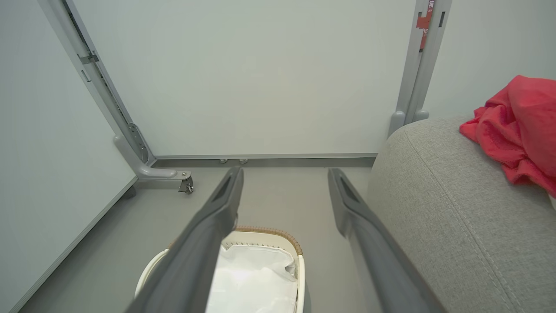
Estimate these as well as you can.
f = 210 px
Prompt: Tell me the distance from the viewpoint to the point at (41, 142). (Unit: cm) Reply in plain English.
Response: In camera coordinates, the point at (41, 142) has a depth of 51.7 centimeters.

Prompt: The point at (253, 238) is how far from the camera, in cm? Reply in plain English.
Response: The z-distance from the camera to the point at (253, 238) is 49.5 centimeters.

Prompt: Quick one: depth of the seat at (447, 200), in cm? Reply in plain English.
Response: The estimated depth of the seat at (447, 200) from the camera is 26.5 centimeters.

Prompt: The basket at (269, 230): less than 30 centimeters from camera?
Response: no

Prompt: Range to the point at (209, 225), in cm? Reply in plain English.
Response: From where the picture was taken, the point at (209, 225) is about 7.6 centimeters away.

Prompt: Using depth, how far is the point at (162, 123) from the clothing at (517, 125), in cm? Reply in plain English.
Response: Taking depth into account, the point at (162, 123) and the clothing at (517, 125) are 96.5 centimeters apart.

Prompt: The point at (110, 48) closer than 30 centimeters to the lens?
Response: no

